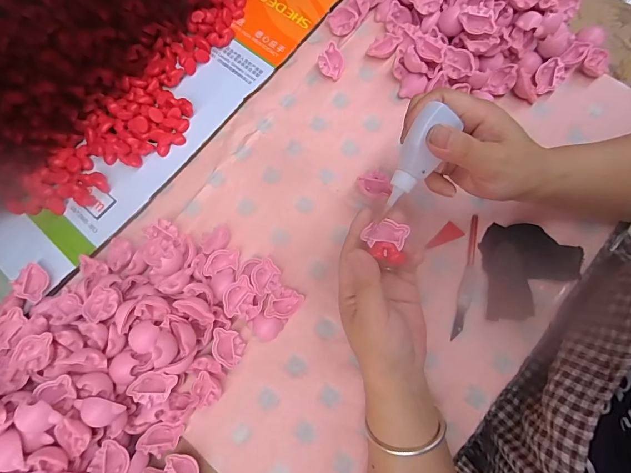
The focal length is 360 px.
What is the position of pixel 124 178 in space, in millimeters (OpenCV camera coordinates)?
(-198, -60, 374)

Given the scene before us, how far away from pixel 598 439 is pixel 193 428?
0.307 m

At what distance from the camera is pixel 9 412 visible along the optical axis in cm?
27.3

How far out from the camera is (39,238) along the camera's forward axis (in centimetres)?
36.0

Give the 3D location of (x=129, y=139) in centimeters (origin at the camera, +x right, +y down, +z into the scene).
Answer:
(-19.0, -9.9, 37.0)

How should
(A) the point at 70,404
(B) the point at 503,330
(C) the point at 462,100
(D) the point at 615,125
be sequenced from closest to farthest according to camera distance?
1. (C) the point at 462,100
2. (A) the point at 70,404
3. (B) the point at 503,330
4. (D) the point at 615,125

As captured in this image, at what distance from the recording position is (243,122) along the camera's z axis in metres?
0.396

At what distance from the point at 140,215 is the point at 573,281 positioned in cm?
42.4

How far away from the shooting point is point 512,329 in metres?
0.331

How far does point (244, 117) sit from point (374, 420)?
0.320 meters

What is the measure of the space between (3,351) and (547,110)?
1.852 ft

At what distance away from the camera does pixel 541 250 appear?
34.3 centimetres

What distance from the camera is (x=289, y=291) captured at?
1.120 ft

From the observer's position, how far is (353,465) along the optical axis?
1.030ft

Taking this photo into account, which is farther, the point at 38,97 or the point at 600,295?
the point at 38,97

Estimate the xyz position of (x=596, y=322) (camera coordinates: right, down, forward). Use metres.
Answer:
(0.217, 0.066, 0.279)

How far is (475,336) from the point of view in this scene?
334 millimetres

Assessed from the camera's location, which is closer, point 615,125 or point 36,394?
point 36,394

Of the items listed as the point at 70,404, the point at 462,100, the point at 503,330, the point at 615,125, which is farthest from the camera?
the point at 615,125

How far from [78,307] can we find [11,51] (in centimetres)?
30.7

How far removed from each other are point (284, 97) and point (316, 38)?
0.270 feet

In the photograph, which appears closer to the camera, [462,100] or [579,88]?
[462,100]

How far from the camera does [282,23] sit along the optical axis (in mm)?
411
